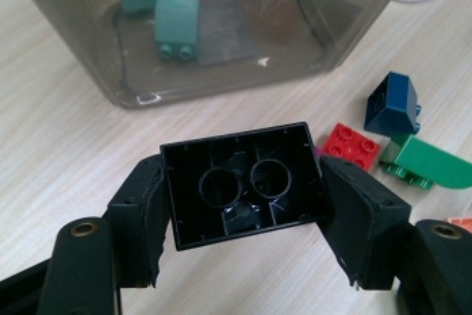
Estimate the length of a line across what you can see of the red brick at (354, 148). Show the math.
Actual size: about 3.3 cm
Endpoints: (329, 137), (376, 157)
Size in pixels = sqrt((376 - 329)^2 + (157 - 137)^2) = 51 px
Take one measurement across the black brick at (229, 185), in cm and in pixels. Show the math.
Actual size: about 4.9 cm
Endpoints: (169, 198), (319, 166)
Size in pixels = sqrt((319 - 169)^2 + (198 - 166)^2) = 153 px
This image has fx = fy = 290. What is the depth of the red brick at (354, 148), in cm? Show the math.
Depth = focal length * actual size / size in pixels = 290 * 3.3 / 51 = 18.8 cm
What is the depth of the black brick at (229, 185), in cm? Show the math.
Depth = focal length * actual size / size in pixels = 290 * 4.9 / 153 = 9.3 cm
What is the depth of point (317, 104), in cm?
22.9
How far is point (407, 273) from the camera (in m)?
0.07
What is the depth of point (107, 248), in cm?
6.3
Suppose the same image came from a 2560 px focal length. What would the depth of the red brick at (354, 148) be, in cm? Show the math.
Depth = focal length * actual size / size in pixels = 2560 * 3.3 / 51 = 165.6 cm
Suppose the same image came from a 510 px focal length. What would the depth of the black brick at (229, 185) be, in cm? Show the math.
Depth = focal length * actual size / size in pixels = 510 * 4.9 / 153 = 16.3 cm
